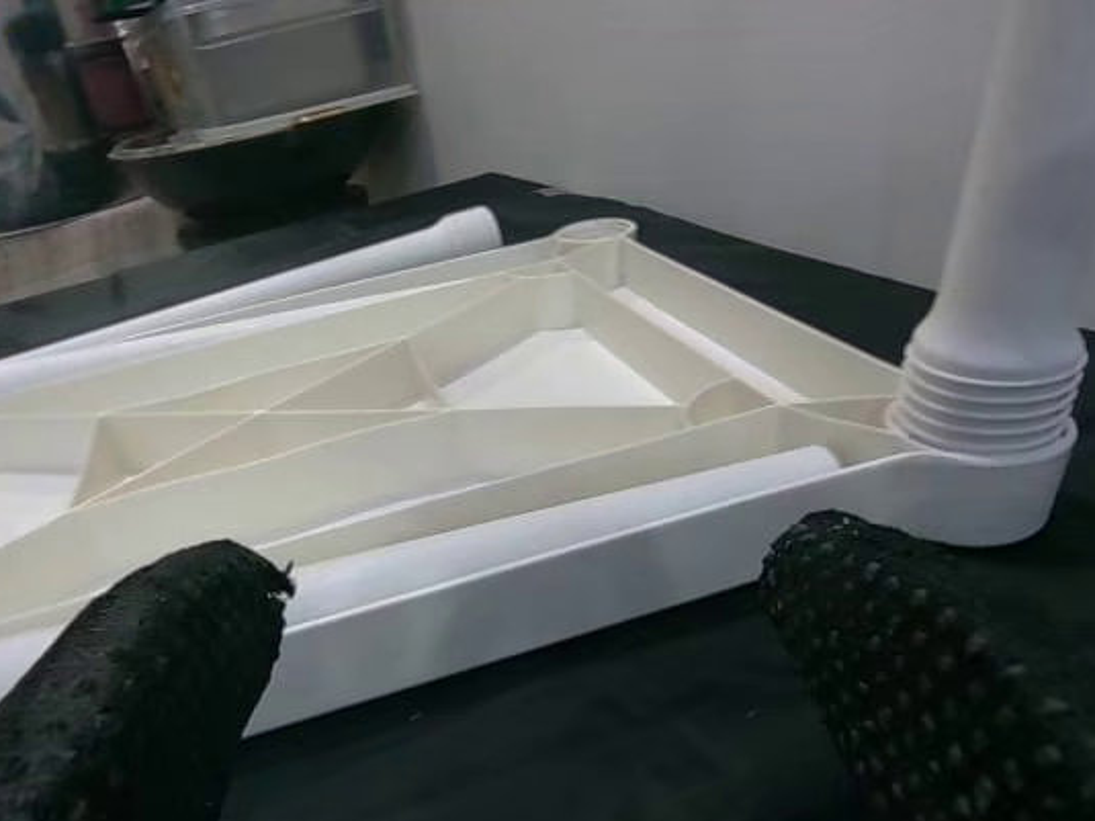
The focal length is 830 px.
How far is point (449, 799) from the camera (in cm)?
20.1
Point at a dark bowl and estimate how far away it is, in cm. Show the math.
Position in the image: (209, 175)
Endpoints: (135, 184), (366, 152)
Size in the image = √((366 − 135)² + (184 − 152)²) = 233 px
Physical size ≈ 25.9 cm
Distance from the camera = focal length × physical size / size in the image = 830 × 25.9 / 233 = 92.3 cm
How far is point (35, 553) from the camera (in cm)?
28.5
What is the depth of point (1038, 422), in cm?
23.3
